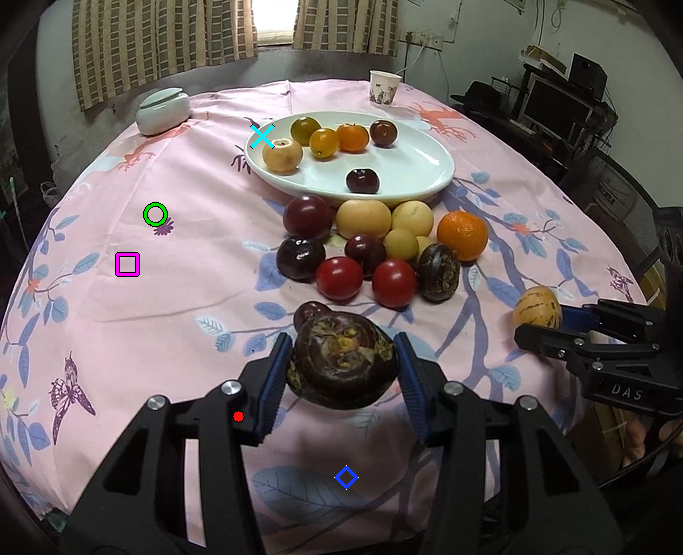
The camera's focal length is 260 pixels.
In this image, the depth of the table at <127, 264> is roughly 19.2 cm.
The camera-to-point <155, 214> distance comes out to 23.7 cm.
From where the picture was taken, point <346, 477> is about 9.9 cm away.
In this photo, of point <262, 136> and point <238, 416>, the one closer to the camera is point <238, 416>.
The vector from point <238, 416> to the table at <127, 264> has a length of 22.2 cm.
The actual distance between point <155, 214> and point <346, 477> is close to 30.1 cm.
